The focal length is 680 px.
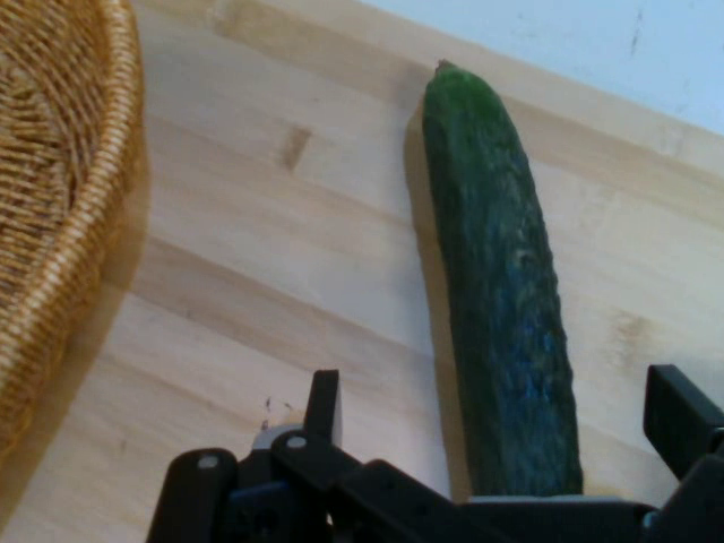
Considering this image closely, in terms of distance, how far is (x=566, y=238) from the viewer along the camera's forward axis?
0.900 ft

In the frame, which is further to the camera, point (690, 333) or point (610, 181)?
point (610, 181)

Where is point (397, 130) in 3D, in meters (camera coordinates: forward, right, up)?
(0.291, 0.015, 0.060)

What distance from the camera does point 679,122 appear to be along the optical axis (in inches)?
11.59

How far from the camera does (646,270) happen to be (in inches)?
10.62

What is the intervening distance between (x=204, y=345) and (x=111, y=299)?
4.1 cm

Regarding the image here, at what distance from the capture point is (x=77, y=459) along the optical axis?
0.240m

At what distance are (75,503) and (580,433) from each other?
0.177 m

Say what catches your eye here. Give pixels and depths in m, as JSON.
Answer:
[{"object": "cucumber", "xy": [502, 304], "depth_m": 0.226}]

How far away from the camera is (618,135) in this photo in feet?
0.958

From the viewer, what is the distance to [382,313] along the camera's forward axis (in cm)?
26.1

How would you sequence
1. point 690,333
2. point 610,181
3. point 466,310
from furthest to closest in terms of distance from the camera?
point 610,181 → point 690,333 → point 466,310

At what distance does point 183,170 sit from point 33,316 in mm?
115

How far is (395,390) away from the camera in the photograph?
250mm

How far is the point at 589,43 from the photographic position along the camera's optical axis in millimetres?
326

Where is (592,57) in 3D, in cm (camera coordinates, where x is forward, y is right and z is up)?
(32.3, 10.7, 10.0)

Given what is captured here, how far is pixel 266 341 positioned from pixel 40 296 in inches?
3.58

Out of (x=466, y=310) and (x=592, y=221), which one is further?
(x=592, y=221)
